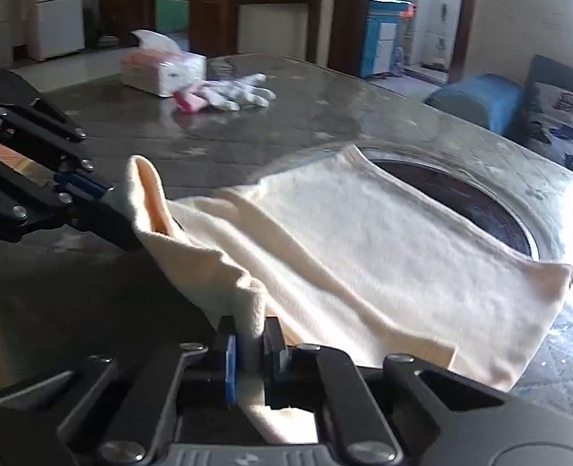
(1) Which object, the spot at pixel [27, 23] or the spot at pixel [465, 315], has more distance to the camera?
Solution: The spot at pixel [27, 23] is farther.
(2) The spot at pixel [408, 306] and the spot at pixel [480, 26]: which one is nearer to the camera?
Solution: That's the spot at pixel [408, 306].
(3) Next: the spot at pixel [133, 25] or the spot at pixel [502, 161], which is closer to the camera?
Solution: The spot at pixel [502, 161], it seems.
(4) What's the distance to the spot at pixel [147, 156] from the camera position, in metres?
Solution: The depth is 0.441 m.
